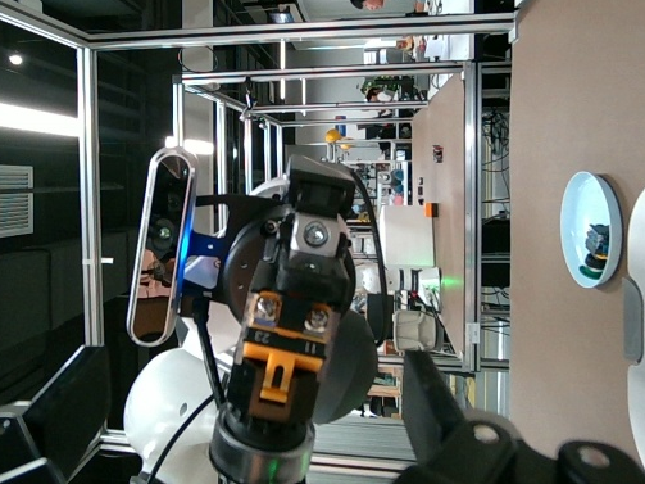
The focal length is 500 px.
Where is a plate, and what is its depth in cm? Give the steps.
Position in the image: (590, 209)
Edge pixels: (591, 173), (591, 286)
Span in pixels = 286 − 173 = 113 px
Real span ≈ 17.3 cm
Depth = focal length × real span ÷ span in pixels = 500 × 17.3 ÷ 113 = 76.5 cm
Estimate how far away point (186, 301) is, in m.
0.318
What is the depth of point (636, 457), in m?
0.658
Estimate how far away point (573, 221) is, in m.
0.830
